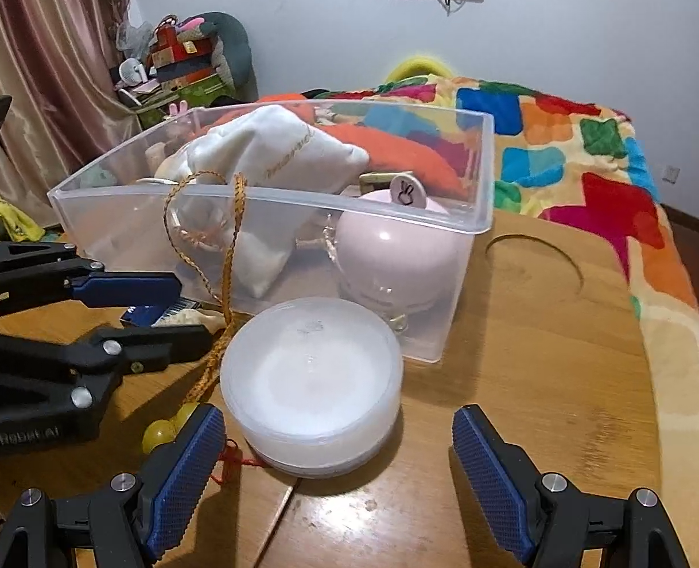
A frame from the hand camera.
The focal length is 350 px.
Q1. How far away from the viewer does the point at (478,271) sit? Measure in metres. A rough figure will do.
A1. 0.20

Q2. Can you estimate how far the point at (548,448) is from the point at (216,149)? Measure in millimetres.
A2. 201

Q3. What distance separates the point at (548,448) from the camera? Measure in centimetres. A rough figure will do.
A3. 12

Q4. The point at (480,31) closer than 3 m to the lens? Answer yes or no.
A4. Yes.

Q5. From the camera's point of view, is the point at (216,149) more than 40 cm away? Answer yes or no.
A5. No.

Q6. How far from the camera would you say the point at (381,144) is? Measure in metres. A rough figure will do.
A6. 0.25

